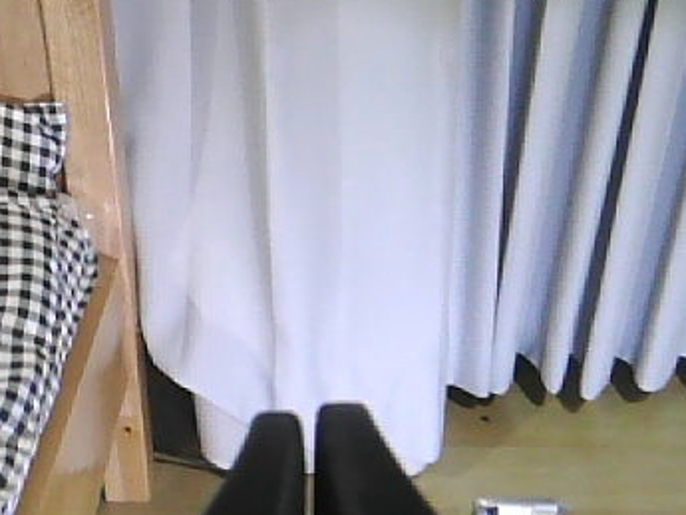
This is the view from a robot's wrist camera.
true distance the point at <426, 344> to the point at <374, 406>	11 cm.
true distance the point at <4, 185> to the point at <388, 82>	45 cm.
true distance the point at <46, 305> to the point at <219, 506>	83 cm.
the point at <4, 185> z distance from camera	104 cm.
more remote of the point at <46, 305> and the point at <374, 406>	The point at <374, 406>.
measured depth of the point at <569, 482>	145 cm.
